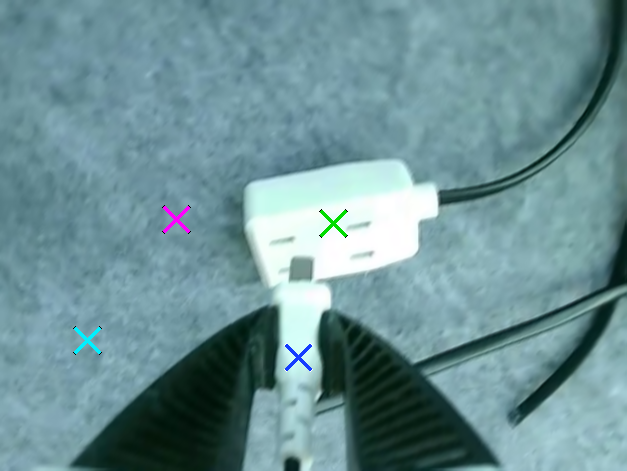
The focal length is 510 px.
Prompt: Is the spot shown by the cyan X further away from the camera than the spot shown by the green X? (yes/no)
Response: yes

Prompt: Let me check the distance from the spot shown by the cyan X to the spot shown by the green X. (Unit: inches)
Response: 3.9 in

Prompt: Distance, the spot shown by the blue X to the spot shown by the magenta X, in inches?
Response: 2.7 in

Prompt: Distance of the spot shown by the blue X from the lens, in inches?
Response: 4.7 in

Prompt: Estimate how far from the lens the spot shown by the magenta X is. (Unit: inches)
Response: 6.5 in

